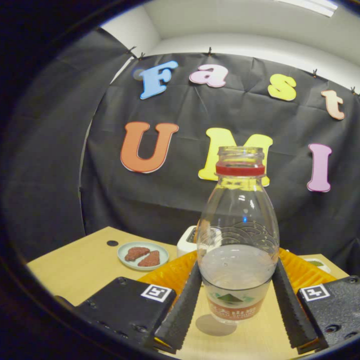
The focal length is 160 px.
the orange ribbed disc at 300,272 vs the small pale plate at 143,256 nearer camera:
orange ribbed disc
range to the spot at pixel 172,207 (cm):
76.1
Distance (the spot at pixel 333,109, the small pale plate at 143,256) (cm):
139.7
the spot at pixel 311,260 distance from lens (cm):
44.2
the spot at pixel 299,195 depth (cm):
63.2
